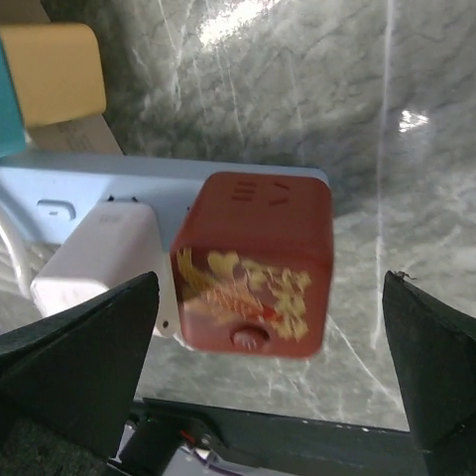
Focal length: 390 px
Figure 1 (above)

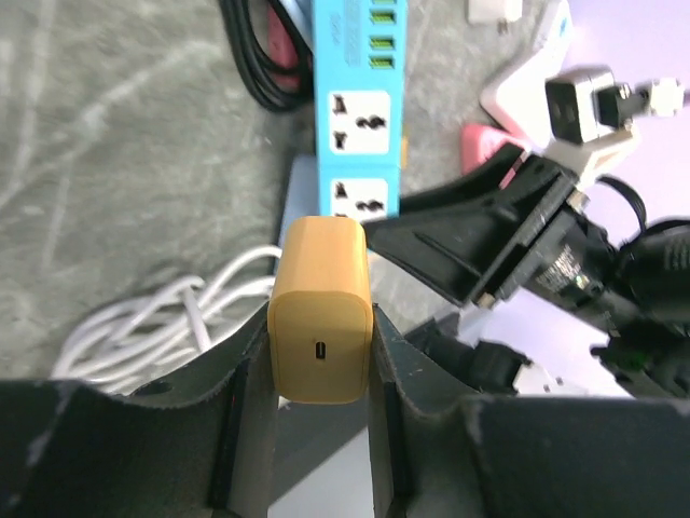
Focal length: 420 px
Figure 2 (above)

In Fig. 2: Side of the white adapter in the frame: right.
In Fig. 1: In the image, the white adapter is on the left.
